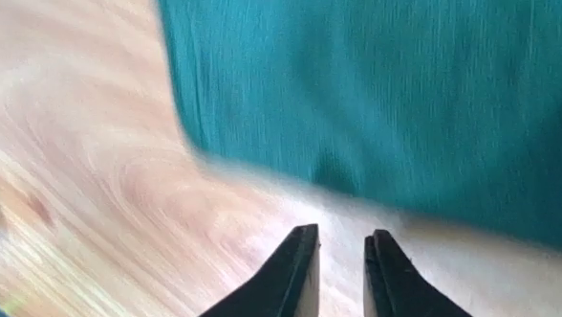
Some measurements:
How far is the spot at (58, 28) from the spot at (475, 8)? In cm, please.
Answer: About 15.0 cm, straight-line.
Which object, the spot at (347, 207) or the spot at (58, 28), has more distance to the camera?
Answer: My answer is the spot at (58, 28).
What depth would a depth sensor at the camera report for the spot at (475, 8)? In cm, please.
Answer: 11.3 cm, roughly.
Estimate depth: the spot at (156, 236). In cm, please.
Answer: Its depth is about 22.7 cm.
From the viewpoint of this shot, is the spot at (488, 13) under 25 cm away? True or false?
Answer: true
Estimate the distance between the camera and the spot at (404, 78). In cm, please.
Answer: It's 13.0 cm away.
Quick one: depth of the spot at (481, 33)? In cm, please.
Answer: It's about 11.4 cm away.
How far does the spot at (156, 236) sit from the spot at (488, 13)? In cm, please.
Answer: It comes to 15.3 cm.
